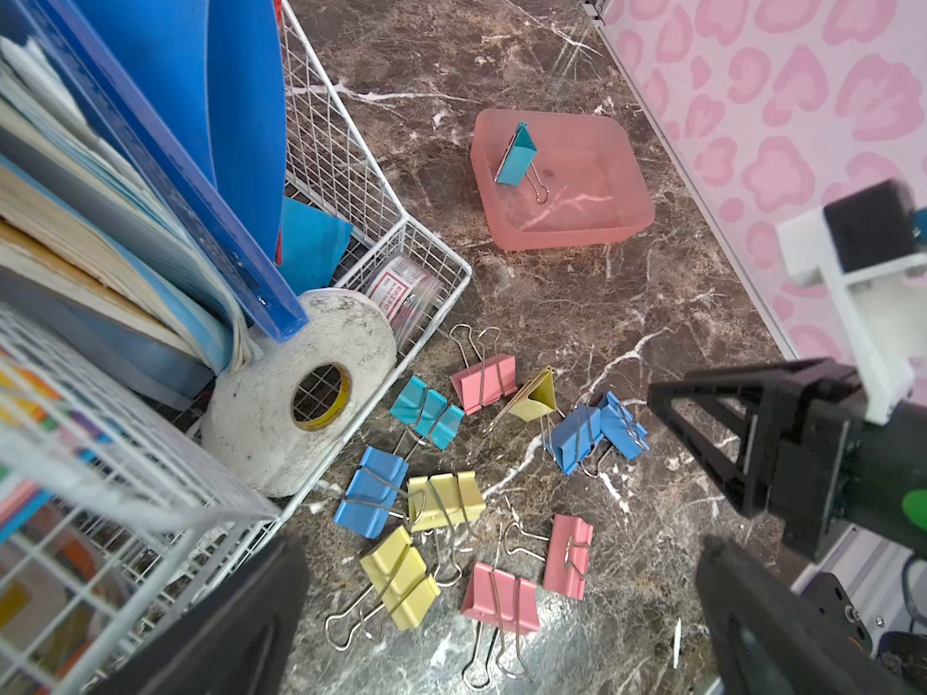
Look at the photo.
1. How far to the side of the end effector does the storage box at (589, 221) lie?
That's 3.8 inches right.
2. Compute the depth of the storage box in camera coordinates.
Depth: 18.0 inches.
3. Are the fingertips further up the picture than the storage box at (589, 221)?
No.
